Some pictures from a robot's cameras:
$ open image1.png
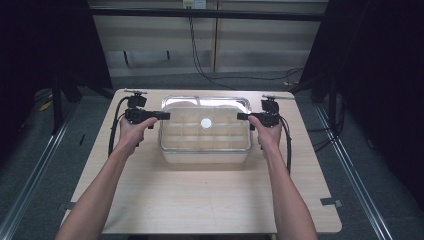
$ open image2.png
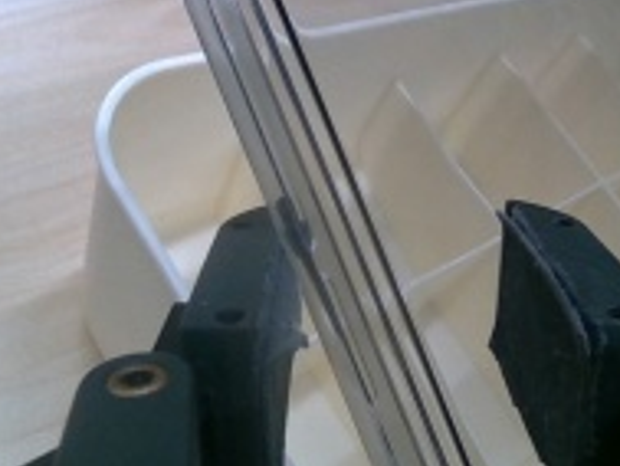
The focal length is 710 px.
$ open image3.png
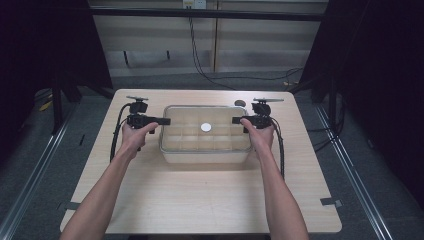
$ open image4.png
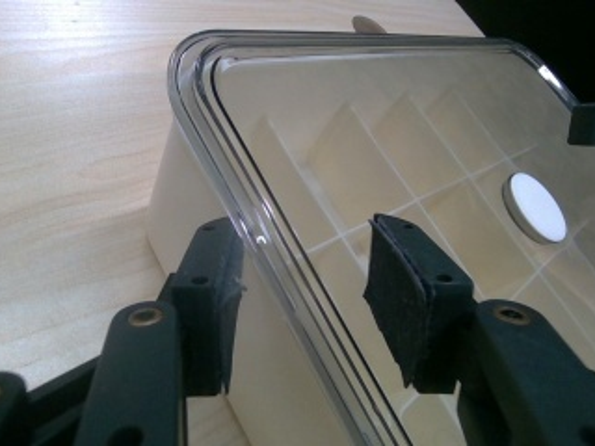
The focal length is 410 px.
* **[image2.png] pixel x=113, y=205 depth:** 149 mm.
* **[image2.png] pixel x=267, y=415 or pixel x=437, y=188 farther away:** Pixel x=437, y=188.
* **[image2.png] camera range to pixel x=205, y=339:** 74 mm.
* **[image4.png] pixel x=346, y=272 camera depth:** 174 mm.
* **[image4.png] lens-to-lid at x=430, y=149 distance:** 254 mm.
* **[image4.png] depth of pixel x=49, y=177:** 166 mm.
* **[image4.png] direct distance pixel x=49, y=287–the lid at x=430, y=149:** 217 mm.
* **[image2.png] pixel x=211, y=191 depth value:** 222 mm.
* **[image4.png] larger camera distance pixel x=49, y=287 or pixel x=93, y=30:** Pixel x=93, y=30.
